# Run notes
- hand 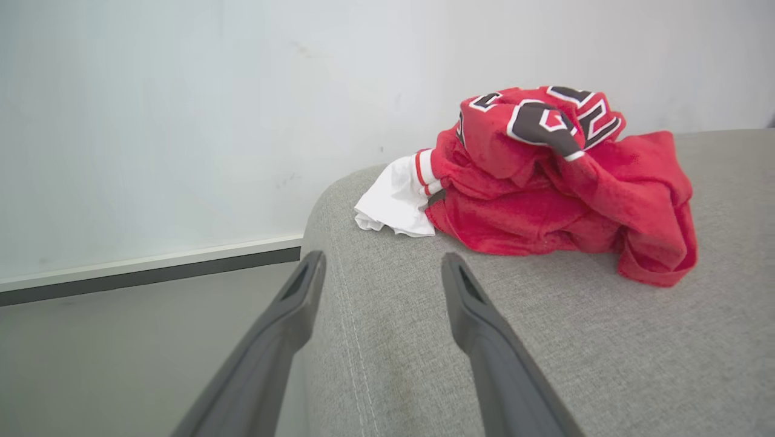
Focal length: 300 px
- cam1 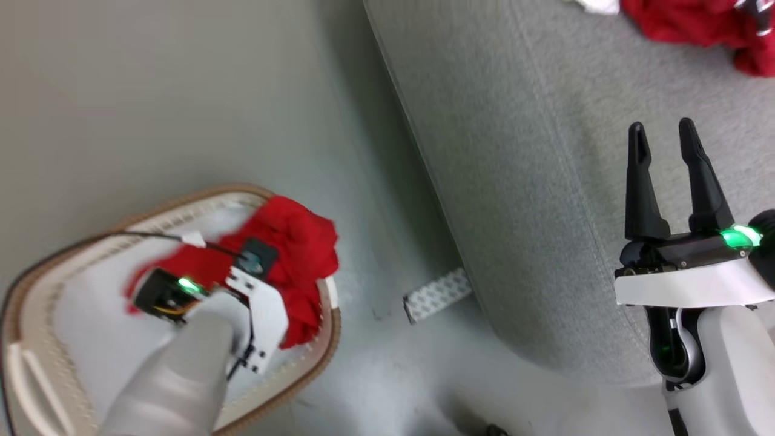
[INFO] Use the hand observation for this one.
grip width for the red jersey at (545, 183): 9 cm.
